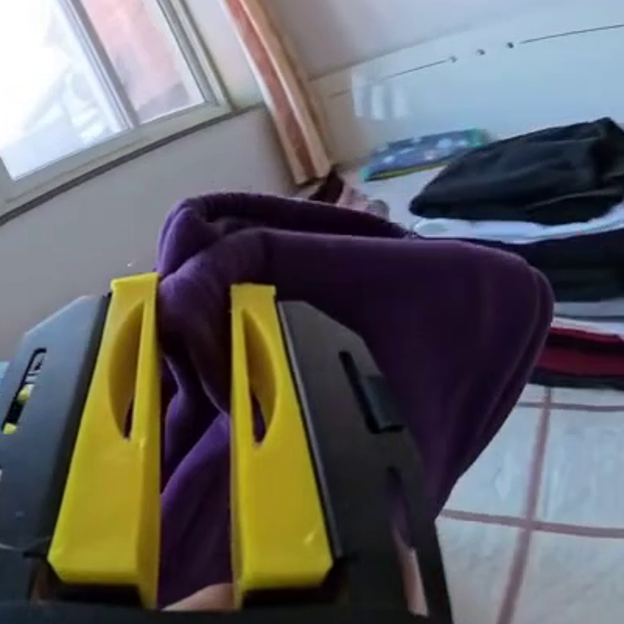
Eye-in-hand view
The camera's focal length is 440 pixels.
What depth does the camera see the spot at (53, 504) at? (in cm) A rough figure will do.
About 6 centimetres

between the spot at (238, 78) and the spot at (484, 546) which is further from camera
The spot at (238, 78)

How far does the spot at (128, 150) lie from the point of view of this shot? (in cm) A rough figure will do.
About 140 centimetres

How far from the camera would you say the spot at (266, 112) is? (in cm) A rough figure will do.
About 203 centimetres

